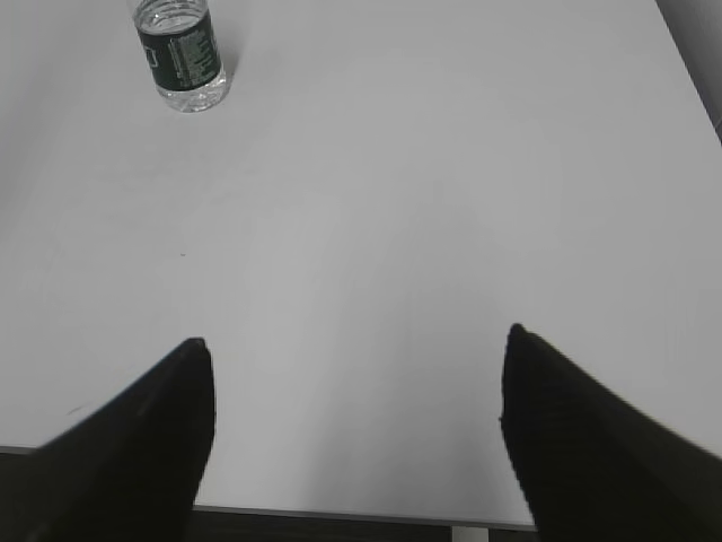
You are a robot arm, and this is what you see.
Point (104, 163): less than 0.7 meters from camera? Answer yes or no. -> yes
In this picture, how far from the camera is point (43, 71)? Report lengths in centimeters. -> 50.8 centimeters
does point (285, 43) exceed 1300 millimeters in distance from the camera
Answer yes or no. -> no
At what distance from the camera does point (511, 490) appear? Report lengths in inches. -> 11.8 inches
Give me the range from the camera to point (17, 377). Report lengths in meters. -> 0.339 meters
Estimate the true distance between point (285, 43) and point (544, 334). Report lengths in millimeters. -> 360 millimeters
